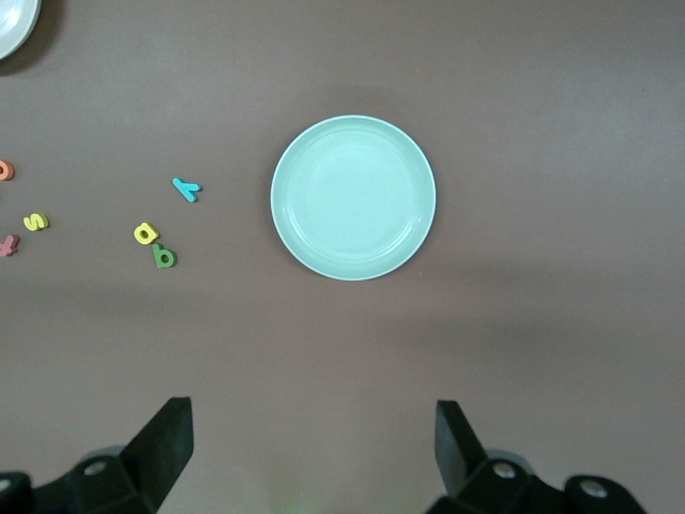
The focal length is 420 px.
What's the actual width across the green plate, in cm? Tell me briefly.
20.0 centimetres wide.
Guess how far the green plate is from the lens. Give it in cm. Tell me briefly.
Roughly 51.7 centimetres.
